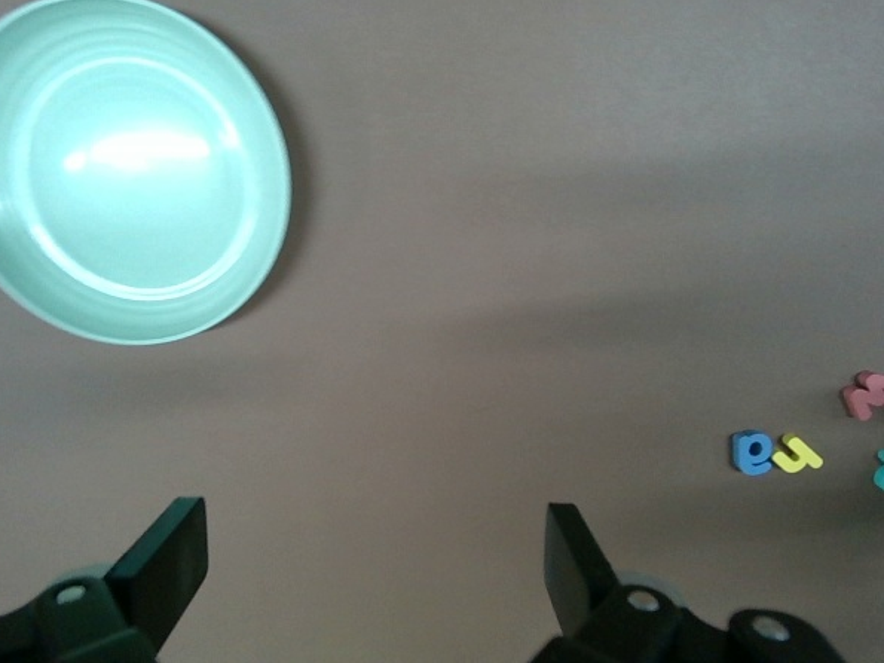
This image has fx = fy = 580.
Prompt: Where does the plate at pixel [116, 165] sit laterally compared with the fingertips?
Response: Left: 172mm.

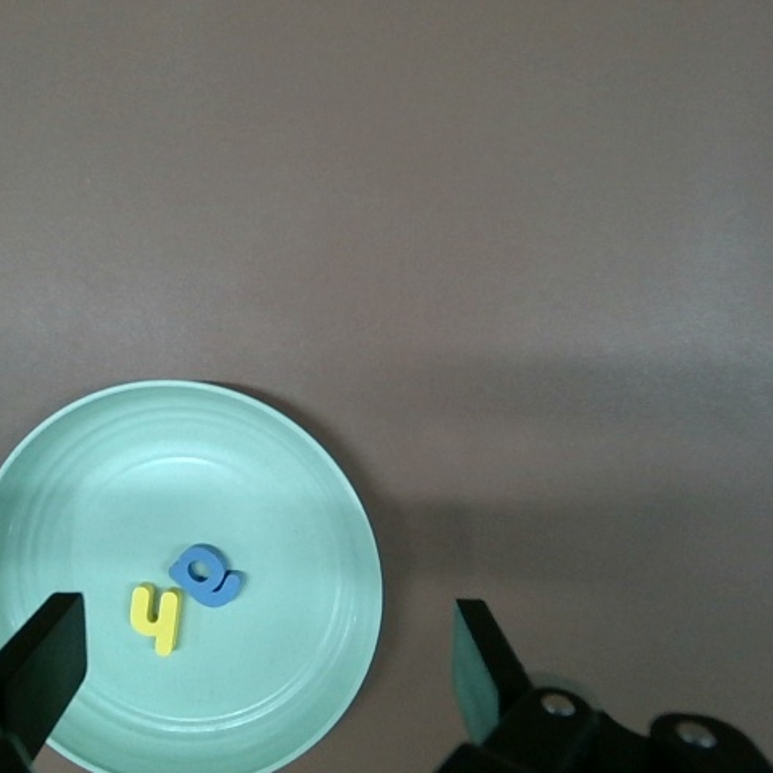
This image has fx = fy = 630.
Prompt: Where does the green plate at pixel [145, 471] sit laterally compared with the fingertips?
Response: Left: 72mm.

